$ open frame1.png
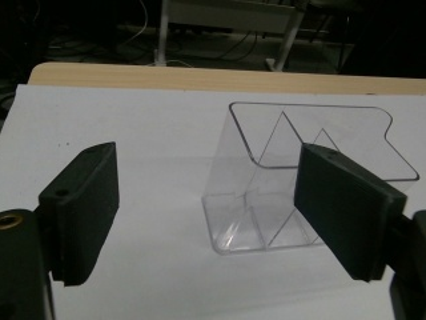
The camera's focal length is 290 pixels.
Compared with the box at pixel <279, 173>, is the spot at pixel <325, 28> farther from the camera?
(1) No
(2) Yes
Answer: (2)
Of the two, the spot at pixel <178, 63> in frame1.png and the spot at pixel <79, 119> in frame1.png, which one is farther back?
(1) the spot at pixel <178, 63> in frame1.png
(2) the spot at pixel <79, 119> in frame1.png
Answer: (1)
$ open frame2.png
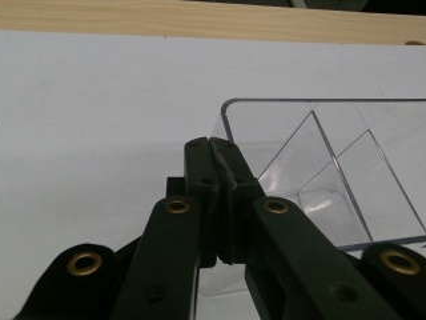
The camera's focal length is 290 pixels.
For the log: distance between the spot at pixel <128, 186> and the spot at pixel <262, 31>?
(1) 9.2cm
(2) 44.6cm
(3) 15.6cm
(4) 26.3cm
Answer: (4)
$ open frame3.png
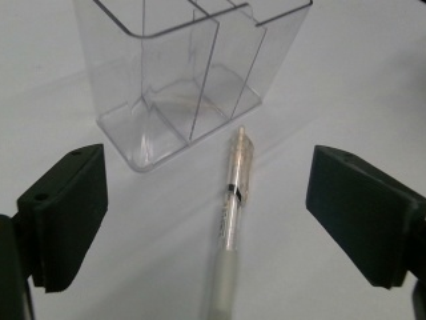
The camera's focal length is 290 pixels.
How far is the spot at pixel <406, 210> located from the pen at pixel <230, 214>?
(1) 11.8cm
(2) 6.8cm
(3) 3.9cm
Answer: (1)
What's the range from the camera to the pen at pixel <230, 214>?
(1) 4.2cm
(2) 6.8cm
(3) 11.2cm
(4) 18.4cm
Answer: (4)
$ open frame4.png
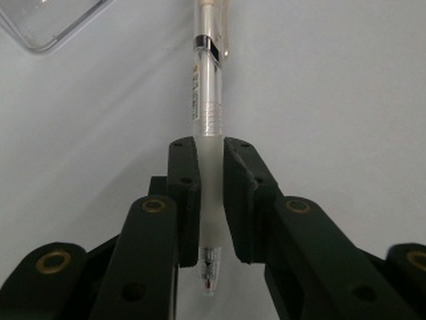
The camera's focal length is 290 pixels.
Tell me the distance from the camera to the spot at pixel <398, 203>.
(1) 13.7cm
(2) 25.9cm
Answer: (1)
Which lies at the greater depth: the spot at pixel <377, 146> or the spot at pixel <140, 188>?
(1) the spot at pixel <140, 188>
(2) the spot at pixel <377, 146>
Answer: (2)
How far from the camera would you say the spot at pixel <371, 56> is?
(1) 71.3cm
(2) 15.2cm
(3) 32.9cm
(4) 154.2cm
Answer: (2)
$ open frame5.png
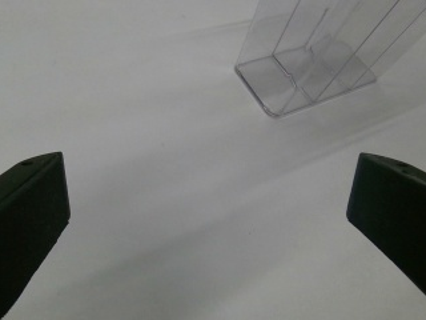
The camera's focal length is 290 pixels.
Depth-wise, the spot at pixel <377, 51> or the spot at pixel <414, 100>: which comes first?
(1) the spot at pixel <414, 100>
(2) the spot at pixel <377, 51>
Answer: (2)
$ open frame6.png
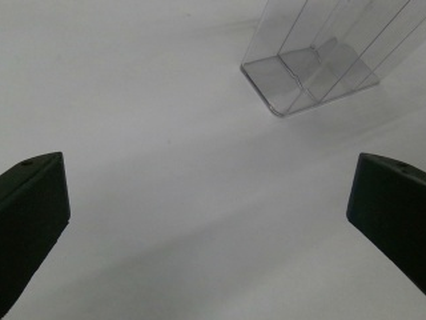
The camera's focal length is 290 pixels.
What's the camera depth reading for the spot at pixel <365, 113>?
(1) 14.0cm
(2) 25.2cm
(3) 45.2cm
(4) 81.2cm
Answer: (2)
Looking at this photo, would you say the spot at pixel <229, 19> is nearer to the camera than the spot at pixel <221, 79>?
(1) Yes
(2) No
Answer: (2)
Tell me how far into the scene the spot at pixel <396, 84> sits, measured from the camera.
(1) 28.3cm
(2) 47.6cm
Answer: (1)
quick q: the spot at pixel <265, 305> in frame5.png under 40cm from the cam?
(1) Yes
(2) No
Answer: (1)
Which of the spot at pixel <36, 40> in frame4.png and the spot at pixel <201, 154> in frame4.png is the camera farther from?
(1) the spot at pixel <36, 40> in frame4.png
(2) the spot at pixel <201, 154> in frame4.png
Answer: (1)
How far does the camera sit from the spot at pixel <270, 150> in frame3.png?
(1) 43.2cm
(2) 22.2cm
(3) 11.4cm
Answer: (2)
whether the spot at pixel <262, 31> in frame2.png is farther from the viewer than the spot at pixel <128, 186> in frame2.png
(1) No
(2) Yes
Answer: (2)
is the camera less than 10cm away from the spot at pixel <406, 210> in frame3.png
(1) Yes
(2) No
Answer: (1)
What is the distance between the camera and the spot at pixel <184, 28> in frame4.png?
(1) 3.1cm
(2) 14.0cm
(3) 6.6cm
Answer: (2)
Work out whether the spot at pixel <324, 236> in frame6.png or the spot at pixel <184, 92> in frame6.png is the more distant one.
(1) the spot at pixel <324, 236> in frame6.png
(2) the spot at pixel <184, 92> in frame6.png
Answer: (2)
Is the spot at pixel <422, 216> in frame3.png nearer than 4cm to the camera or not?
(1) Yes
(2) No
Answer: (2)
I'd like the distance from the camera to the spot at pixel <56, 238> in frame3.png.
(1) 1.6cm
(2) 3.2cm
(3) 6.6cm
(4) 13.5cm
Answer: (3)
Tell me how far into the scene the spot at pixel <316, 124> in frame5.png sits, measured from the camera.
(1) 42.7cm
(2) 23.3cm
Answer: (2)
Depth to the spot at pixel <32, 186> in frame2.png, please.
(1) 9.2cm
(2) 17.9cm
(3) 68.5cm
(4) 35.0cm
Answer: (2)
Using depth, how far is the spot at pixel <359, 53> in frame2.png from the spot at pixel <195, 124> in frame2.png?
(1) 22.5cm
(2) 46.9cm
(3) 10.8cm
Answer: (1)
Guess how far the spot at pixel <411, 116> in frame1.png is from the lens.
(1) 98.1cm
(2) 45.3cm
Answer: (2)
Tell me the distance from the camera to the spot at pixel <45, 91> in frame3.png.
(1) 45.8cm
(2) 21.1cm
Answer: (2)
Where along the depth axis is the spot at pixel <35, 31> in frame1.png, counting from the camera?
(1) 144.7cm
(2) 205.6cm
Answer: (1)
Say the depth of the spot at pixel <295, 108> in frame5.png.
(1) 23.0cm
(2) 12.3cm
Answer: (1)
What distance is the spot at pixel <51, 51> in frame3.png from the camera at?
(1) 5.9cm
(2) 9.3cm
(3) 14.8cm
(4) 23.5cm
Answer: (4)
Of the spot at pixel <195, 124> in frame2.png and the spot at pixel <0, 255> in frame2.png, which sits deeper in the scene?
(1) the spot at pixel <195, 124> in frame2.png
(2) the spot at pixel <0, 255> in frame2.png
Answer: (1)
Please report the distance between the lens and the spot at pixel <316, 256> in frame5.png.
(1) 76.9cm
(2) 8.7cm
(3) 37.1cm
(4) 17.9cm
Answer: (4)
